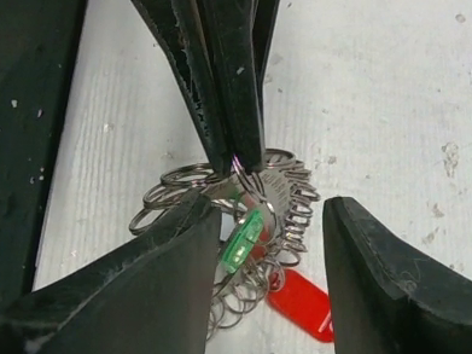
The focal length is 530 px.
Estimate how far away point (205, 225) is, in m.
0.131
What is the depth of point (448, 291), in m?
0.080
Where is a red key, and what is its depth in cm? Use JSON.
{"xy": [299, 301], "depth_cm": 27.5}
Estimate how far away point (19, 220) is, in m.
0.268
